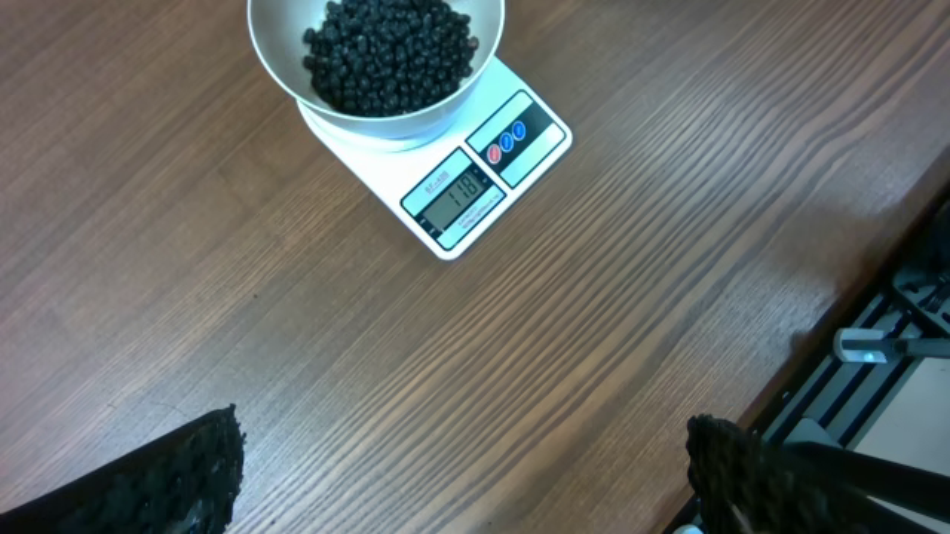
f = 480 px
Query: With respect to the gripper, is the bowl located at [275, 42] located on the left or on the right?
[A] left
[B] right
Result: [A] left
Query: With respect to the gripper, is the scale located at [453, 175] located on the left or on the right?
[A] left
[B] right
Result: [A] left
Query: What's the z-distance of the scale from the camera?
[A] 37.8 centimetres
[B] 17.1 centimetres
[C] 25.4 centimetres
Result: [A] 37.8 centimetres
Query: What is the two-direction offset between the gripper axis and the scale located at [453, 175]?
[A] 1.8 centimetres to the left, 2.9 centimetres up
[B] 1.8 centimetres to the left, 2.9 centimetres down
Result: [B] 1.8 centimetres to the left, 2.9 centimetres down
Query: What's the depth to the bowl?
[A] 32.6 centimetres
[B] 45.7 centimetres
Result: [A] 32.6 centimetres
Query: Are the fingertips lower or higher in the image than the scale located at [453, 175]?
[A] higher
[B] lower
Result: [B] lower
